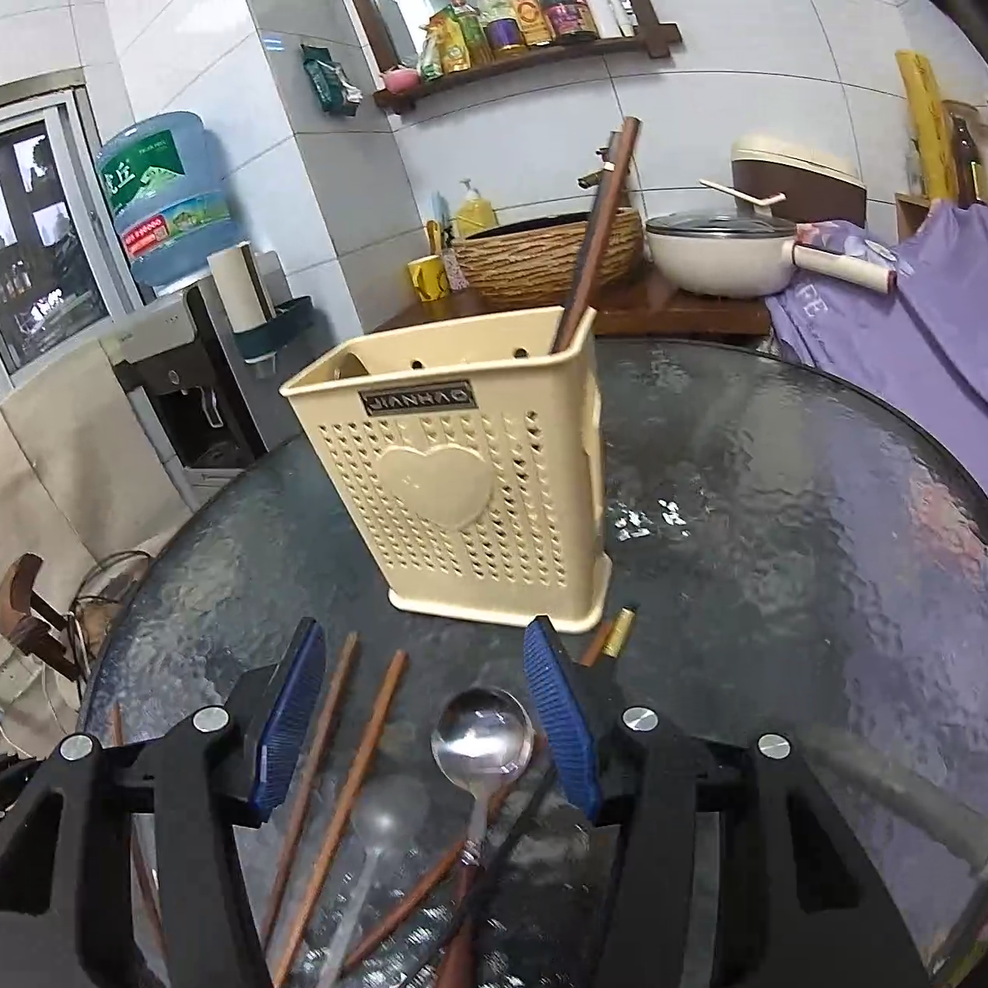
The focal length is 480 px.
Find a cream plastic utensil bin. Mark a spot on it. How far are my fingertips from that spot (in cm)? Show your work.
Where the fingertips would meet: pixel (426, 635), depth ≈ 12.9 cm
Cream plastic utensil bin: pixel (460, 454), depth ≈ 20.3 cm
Forward = object depth - fingertip depth = 20.3 - 12.9 = 7.4 cm
Right of the fingertips ≈ 1.5 cm
Down from the fingertips ≈ -5.7 cm
Straight-line distance = √(forward² + right² + down²) = √(7.4² + 1.5² + (-5.7)²) = 9.5 cm
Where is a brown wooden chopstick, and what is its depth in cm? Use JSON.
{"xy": [377, 718], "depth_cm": 23.3}
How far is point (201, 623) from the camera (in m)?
0.349
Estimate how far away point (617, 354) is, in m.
0.547
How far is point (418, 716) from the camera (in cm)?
23.5
